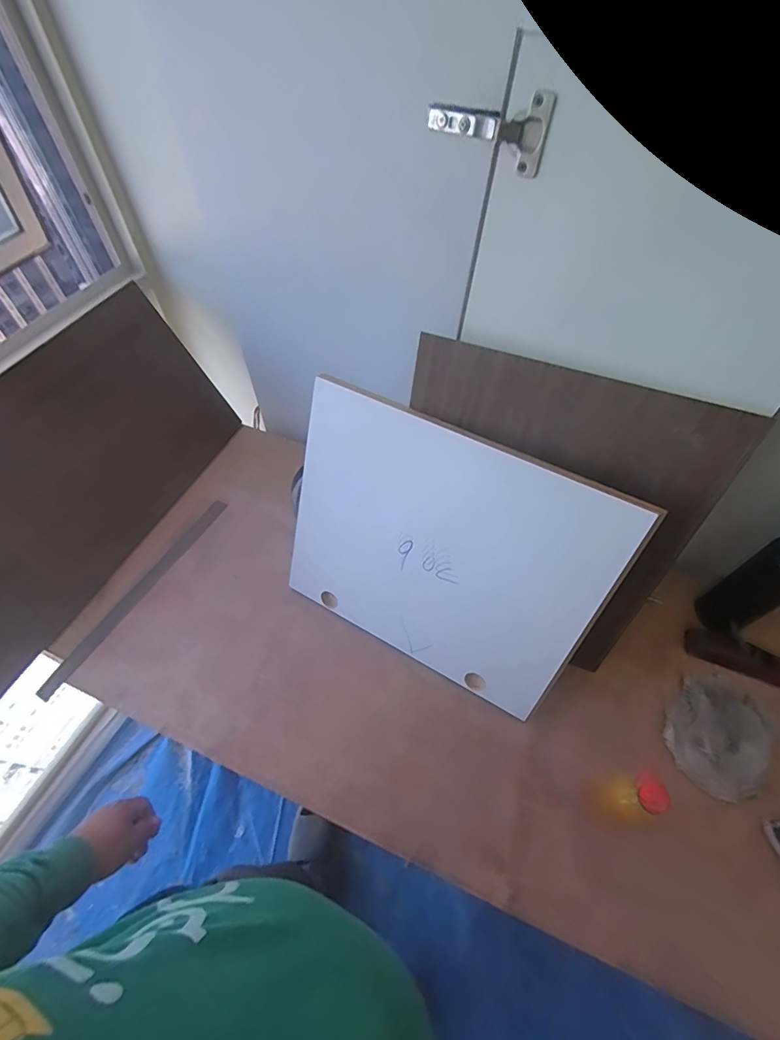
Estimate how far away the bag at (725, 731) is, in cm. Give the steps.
Edge pixels: (717, 676), (717, 800)
True size ≈ 19.1 cm
Size in pixels = 800 − 676 = 124 px
Focal length ≈ 470 px
Depth = focal length × true size ÷ size in pixels = 470 × 19.1 ÷ 124 = 72.4 cm
